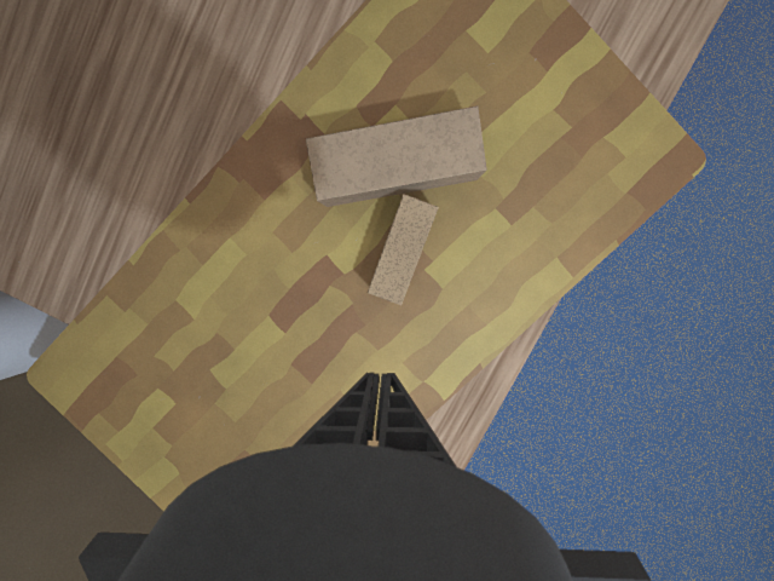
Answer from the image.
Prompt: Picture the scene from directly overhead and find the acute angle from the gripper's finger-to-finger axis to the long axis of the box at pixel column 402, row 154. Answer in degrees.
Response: 9 degrees

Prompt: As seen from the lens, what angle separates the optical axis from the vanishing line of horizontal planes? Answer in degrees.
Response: 84 degrees

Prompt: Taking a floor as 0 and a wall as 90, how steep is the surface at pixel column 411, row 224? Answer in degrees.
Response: 0 degrees

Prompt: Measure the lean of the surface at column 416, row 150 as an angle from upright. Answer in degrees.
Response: 90 degrees

